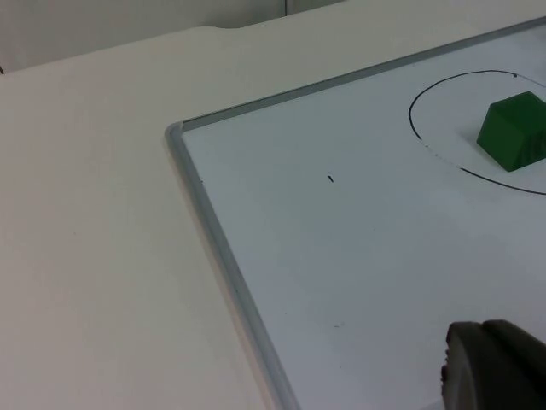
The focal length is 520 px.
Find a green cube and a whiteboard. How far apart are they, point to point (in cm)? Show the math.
Green cube: at (513, 134), depth ~ 49.2 cm
Whiteboard: at (368, 230), depth ~ 47.8 cm
Offset in the image plane ~ 16.2 cm
Depth offset = 49.2 - 47.8 = 1.4 cm
Total distance = sqrt(offset in the image plane**2 + depth offset**2) = sqrt(16.2**2 + 1.4**2) = 16.3 cm
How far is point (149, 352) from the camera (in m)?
0.41
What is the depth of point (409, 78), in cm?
62.6
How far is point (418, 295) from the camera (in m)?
0.43
